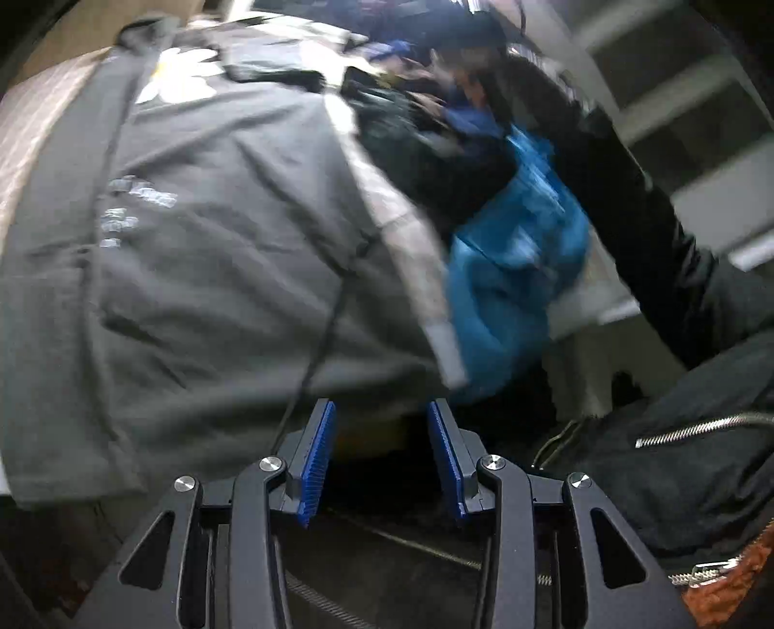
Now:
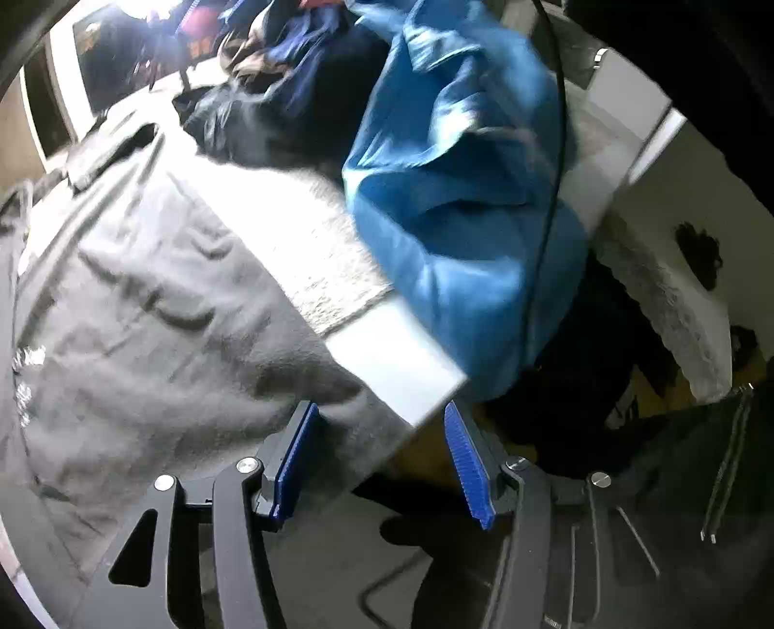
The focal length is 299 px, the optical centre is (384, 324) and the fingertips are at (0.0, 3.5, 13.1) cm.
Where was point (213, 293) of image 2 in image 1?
[364, 264]
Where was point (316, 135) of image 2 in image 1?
[449, 198]
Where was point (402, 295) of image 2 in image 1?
[455, 326]
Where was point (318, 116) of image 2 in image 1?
[457, 187]
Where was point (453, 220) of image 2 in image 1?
[491, 297]
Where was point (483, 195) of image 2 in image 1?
[511, 291]
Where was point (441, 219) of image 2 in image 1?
[486, 294]
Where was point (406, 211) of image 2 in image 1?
[474, 282]
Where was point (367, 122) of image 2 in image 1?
[480, 214]
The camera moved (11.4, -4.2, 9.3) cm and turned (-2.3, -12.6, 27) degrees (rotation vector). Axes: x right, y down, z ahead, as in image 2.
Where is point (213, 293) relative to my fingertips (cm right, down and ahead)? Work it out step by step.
In image 1: (364, 264)
Lens distortion: too large to triangulate
Depth by eye ≈ 15.0 cm
Right of the camera ≈ -9.7 cm
Down from the camera ≈ -1.8 cm
Offset = (right, down, depth) - fingertips = (-9.7, -1.8, 15.0) - (0.0, 3.5, 13.1) = (-9.7, -5.3, 1.9) cm
Would closing now pinch that exact spot? no
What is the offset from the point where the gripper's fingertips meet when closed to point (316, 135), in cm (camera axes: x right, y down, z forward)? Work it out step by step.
In image 1: (449, 198)
Lens distortion: too large to triangulate
Depth by eye ≈ 19.1 cm
Right of the camera ≈ -5.2 cm
Down from the camera ≈ -14.5 cm
Offset = (right, down, depth) - fingertips = (-5.2, -14.5, 19.1) - (0.0, 3.5, 13.1) = (-5.2, -18.0, 6.0) cm
Would closing now pinch that exact spot? no
